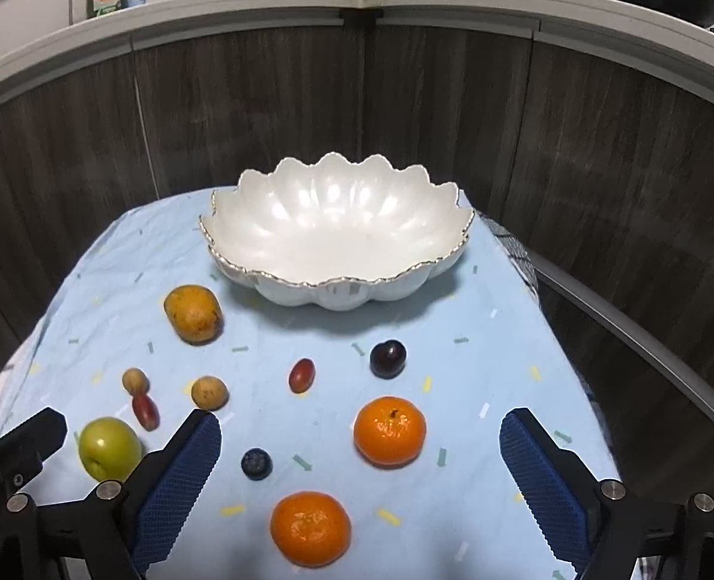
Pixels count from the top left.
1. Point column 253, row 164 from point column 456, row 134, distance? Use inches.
I get 15 inches.
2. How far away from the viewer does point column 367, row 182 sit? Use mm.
I'd say 477 millimetres.
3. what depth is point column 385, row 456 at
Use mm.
It's roughly 210 millimetres from the lens.
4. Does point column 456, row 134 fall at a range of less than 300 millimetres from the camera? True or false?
false
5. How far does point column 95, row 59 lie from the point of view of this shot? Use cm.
It's roughly 38 centimetres from the lens.
